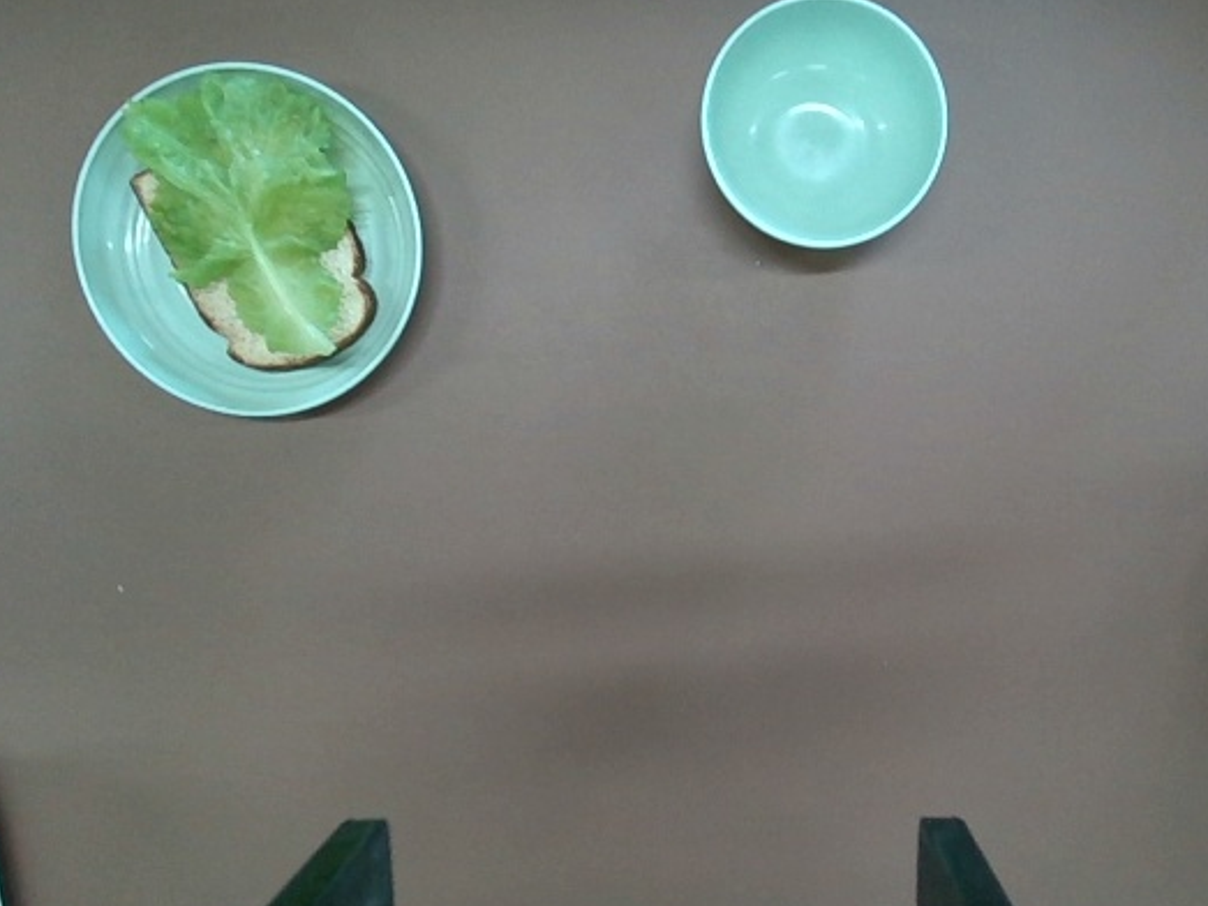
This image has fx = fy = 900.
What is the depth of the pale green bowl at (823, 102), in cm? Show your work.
Actual size: about 13.7 cm
Edges: (735, 31), (912, 207)
Apparent size = sqrt((912 - 735)^2 + (207 - 31)^2) = 250 px
Depth = focal length * actual size / apparent size = 900 * 13.7 / 250 = 49.3 cm
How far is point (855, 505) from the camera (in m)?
0.565
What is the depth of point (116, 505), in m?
0.557
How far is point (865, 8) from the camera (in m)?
0.490
